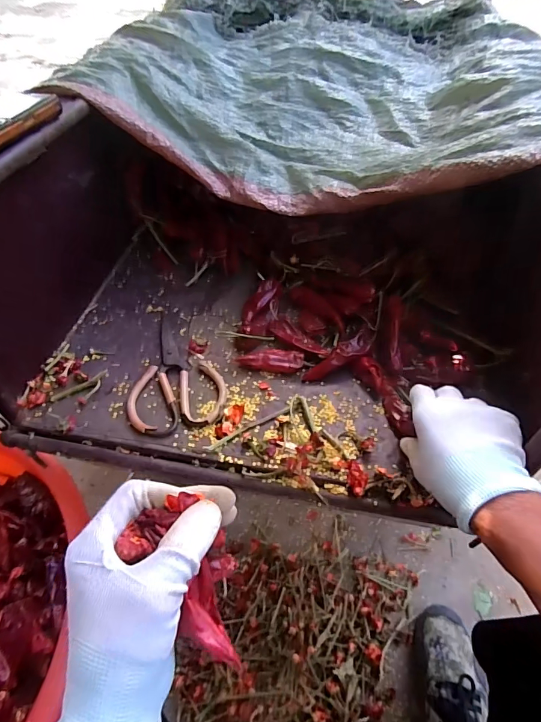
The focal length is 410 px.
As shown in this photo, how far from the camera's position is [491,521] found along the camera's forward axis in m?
0.291

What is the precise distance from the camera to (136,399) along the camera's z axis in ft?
1.585

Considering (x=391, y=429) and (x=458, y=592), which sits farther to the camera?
(x=458, y=592)

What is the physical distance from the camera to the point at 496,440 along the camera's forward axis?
1.086 feet

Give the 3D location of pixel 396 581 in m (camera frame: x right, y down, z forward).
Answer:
(0.221, 0.387, 0.729)

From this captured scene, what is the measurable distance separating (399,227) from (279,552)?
587mm

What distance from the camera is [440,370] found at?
1.591 ft

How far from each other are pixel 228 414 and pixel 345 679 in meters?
0.472

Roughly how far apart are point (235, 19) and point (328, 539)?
941mm

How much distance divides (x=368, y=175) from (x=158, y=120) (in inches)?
11.74

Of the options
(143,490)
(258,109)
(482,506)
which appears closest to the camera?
(143,490)

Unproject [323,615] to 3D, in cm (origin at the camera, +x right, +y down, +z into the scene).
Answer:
(8.5, 40.8, 66.4)

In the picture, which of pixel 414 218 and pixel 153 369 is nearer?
pixel 153 369

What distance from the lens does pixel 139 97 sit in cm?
56.0

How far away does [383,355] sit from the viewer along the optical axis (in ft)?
1.625

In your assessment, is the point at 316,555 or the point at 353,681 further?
the point at 316,555

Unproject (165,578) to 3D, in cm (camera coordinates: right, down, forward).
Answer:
(-5.4, 11.2, 21.4)

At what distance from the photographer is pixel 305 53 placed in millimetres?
623

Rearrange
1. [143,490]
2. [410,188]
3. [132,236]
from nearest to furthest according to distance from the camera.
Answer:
1. [143,490]
2. [410,188]
3. [132,236]

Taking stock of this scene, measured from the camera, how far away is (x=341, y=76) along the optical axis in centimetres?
61.1

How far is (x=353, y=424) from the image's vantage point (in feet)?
1.508

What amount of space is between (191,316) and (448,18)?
0.631 metres

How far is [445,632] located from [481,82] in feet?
2.522
